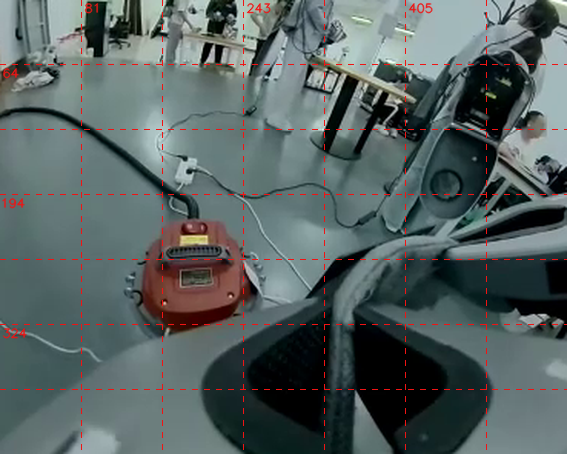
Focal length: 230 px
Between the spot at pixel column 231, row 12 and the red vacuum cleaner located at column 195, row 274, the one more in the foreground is the red vacuum cleaner located at column 195, row 274.
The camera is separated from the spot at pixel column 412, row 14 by 10.0 ft.
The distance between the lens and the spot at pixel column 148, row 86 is 6.9 ft.
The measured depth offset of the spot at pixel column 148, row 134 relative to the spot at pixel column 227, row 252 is 3.2 ft.
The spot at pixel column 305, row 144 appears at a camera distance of 6.6 ft.
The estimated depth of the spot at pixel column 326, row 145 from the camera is 6.7 ft.
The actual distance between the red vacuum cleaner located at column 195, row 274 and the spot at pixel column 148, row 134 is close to 4.8 ft.
